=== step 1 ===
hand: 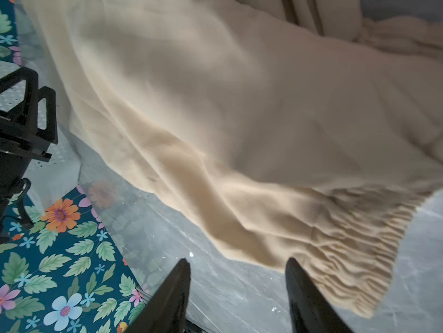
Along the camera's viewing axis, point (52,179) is 43.9 cm out.
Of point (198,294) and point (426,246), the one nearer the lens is point (426,246).
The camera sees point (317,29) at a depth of 8.8 cm.
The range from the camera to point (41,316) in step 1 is 59.8 cm.
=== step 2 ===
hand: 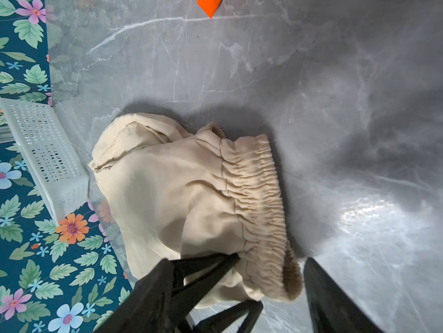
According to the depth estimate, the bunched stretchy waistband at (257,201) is 15.1 cm from the camera.
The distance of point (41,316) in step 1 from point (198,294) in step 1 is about 55.9 cm.
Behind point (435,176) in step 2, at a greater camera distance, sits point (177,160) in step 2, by 9.2 cm.
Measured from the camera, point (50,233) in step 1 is 64.0 cm away.
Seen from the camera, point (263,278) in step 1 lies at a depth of 21.7 cm.
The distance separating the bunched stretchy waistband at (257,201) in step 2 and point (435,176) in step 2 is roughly 10.5 cm.
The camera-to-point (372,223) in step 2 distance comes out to 11.6 cm.
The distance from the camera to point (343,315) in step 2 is 5.9 cm.
